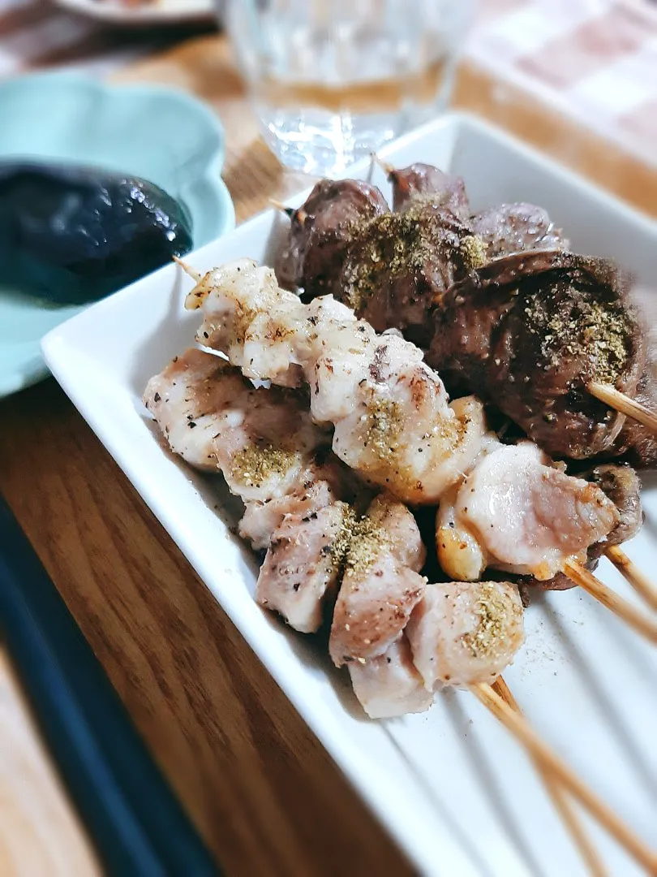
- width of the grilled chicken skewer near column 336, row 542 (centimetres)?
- ~3.4 centimeters
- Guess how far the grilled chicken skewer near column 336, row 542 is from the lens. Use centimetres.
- ~21.7 centimeters
